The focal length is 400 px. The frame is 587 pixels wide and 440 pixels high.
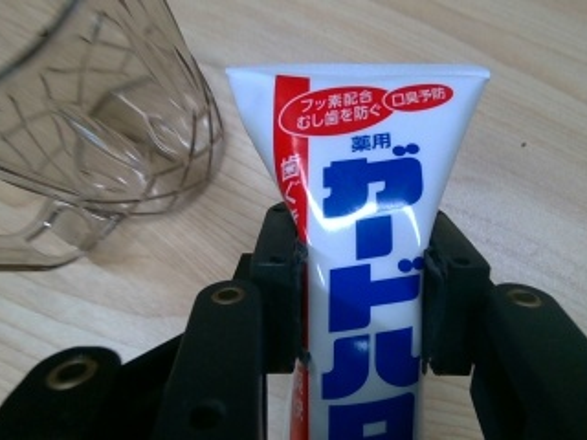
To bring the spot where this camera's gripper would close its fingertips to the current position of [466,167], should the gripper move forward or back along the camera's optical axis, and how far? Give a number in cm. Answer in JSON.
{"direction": "forward", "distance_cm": 5.0}

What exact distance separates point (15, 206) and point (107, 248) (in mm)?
48

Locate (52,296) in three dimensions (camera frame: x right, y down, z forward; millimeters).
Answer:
(-99, 31, 171)

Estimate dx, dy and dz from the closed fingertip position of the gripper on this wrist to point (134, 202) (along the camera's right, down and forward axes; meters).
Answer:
(-0.073, -0.013, 0.035)

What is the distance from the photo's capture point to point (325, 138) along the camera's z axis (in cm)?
7.5

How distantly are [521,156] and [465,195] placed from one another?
30mm

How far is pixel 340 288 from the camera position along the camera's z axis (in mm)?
81

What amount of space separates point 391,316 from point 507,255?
96 mm

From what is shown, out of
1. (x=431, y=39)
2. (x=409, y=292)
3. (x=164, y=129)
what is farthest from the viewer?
(x=431, y=39)

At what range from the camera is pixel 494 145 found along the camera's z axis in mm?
162

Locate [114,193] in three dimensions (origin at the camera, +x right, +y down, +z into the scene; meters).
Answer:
(-0.058, -0.009, 0.134)

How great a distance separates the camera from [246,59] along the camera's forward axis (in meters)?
0.184

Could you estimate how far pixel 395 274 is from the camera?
0.264 ft

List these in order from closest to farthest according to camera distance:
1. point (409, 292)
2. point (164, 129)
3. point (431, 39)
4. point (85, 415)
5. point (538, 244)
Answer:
point (85, 415) < point (409, 292) < point (164, 129) < point (538, 244) < point (431, 39)

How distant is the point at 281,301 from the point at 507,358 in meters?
0.040

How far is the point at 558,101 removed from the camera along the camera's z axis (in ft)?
0.535

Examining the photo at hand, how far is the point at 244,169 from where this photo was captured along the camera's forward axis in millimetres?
173

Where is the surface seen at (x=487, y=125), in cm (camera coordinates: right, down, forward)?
(8.3, -4.0, 16.4)

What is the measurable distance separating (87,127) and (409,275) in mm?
82

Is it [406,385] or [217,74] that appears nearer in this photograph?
[406,385]

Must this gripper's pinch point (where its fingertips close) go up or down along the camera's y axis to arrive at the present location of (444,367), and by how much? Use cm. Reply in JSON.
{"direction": "down", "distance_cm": 2.3}

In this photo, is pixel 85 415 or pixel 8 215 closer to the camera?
pixel 85 415

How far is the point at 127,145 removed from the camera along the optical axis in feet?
0.375

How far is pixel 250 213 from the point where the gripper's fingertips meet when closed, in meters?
0.067

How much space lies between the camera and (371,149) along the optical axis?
0.075m

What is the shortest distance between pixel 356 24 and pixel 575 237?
131 mm

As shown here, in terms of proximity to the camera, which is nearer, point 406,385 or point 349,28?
point 406,385
